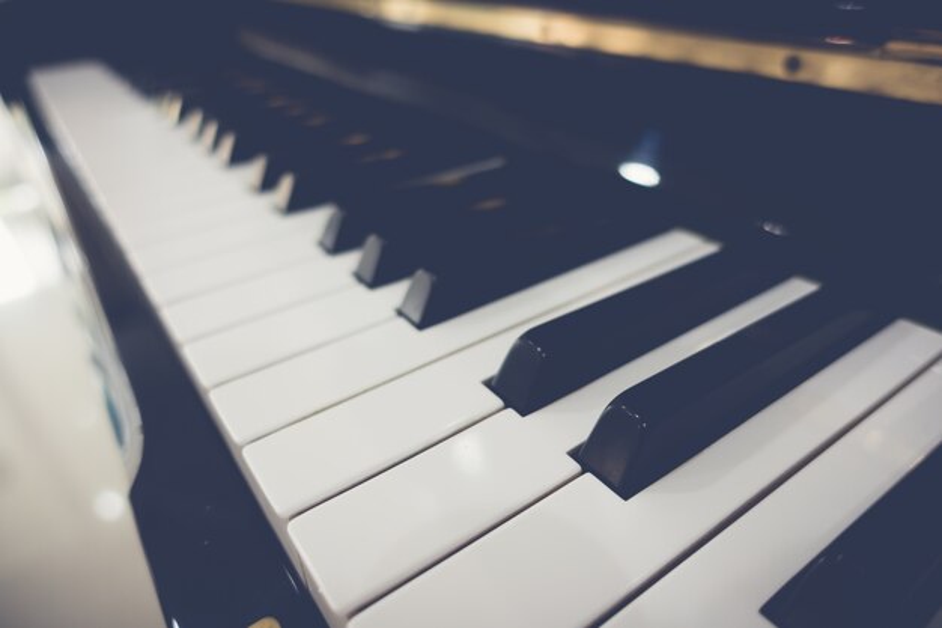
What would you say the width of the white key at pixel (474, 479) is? 0.020 m
